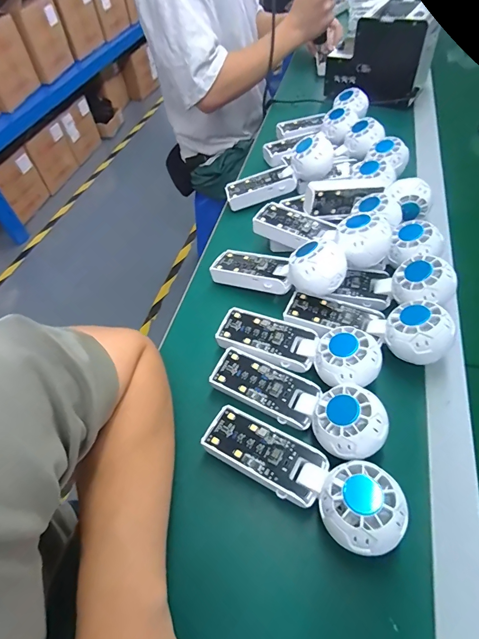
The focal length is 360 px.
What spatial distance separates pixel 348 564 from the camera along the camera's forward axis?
0.944ft

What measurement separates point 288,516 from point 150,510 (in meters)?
0.122

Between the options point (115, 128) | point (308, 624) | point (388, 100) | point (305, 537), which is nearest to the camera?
point (308, 624)

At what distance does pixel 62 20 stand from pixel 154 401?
8.044 ft

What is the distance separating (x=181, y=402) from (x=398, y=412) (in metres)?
0.225

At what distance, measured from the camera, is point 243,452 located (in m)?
0.319

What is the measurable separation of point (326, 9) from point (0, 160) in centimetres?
153.8

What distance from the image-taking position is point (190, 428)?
365mm

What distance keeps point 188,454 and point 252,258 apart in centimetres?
25.1

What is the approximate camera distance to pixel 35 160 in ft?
5.845

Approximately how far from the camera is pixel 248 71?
759 mm

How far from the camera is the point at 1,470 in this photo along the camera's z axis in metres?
0.165

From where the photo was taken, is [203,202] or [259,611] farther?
[203,202]

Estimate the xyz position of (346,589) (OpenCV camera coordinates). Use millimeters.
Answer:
(84, 211, 279)

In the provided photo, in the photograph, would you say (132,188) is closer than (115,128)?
Yes

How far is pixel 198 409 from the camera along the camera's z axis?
0.378 meters

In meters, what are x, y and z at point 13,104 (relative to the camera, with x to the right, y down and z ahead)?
(-1.004, -0.953, 1.584)

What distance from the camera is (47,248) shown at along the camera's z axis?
1709 millimetres

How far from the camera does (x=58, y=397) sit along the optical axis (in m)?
0.213

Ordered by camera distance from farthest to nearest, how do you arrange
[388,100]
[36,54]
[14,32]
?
1. [36,54]
2. [14,32]
3. [388,100]

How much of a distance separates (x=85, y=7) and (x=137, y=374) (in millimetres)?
2503

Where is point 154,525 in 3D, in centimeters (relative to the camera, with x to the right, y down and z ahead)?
(-6.4, 15.6, 27.0)

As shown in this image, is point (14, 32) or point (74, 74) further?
point (74, 74)
